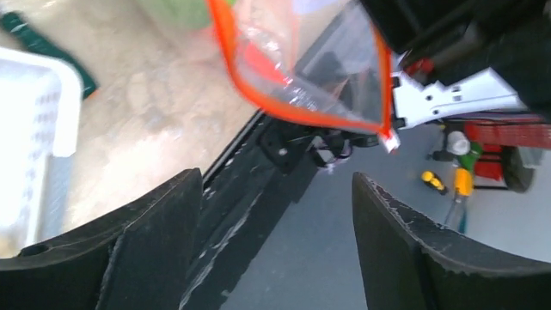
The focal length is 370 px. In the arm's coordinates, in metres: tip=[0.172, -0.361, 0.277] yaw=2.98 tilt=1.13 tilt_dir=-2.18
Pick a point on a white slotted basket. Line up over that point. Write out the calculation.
White slotted basket: pixel (2, 92)
Where the gripper would land: (88, 165)
Offset right in the image ≈ -0.070 m
Offset up in the image ≈ 0.058 m
Image right, in the arm's axes = (cos(yaw), sin(yaw)) = (cos(2.98), sin(2.98)) = (-0.987, 0.161)
Image up, in the arm's axes = (-sin(yaw), cos(yaw)) = (-0.161, -0.987)
Move = offset right × image right + offset up × image up = -0.070 × (-0.987, 0.161) + 0.058 × (-0.161, -0.987) = (0.060, -0.069) m
Target = tip + move = (0.172, -0.361) + (0.060, -0.069) = (0.232, -0.430) m
Distance to move = √(0.060² + (-0.069)²) = 0.091 m
Lined up already (within 0.02 m)? 0.091 ≥ 0.02, so no
